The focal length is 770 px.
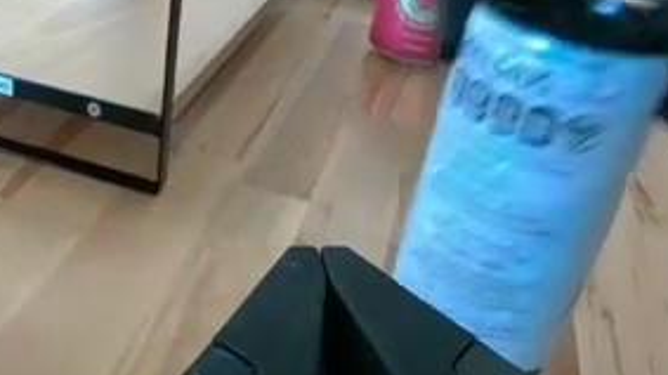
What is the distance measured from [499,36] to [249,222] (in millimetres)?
202

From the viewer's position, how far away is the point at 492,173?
0.219 meters

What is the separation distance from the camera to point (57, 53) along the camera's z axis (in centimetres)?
39.6

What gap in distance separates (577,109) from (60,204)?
10.00 inches

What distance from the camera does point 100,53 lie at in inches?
15.98

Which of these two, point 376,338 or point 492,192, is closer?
point 376,338

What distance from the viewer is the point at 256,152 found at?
17.44 inches

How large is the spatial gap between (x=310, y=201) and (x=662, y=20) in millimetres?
227

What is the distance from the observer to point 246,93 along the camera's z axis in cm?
50.5

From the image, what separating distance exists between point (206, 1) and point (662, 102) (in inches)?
14.04

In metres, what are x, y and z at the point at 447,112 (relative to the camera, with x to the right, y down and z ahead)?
(0.032, -0.022, 0.228)

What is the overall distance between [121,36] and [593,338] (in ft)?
0.961

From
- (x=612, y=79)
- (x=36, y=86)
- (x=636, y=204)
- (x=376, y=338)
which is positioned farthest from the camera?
(x=636, y=204)

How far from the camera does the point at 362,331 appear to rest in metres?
0.081

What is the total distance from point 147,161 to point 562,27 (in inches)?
10.04

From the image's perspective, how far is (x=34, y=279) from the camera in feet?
1.033

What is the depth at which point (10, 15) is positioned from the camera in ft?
1.402

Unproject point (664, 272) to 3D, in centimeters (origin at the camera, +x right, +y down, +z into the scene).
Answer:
(16.9, 4.3, 41.7)

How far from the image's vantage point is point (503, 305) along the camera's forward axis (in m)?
0.243

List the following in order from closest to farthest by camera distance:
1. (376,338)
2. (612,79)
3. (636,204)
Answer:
(376,338) < (612,79) < (636,204)

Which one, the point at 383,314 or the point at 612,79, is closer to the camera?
the point at 383,314

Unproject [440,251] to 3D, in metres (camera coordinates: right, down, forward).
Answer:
(0.032, 0.019, 0.243)
